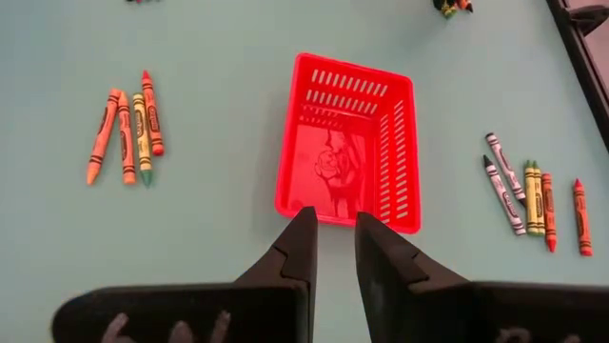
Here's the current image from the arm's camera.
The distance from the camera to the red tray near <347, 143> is 0.32 meters.
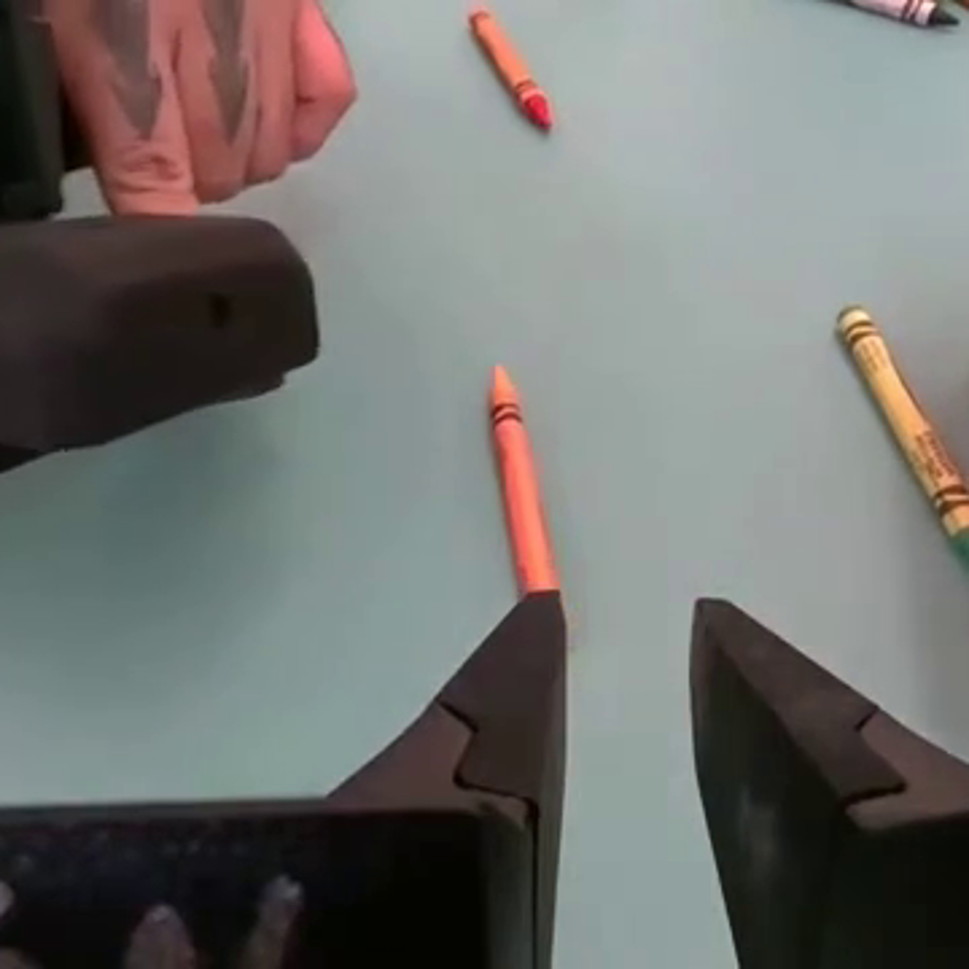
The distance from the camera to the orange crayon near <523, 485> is 0.23 meters.
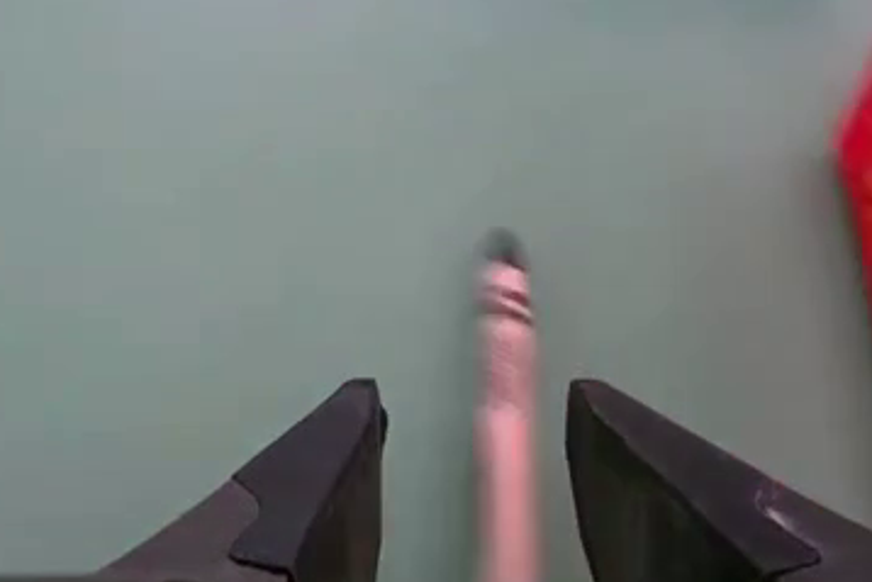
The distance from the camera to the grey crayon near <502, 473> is 0.15 meters.
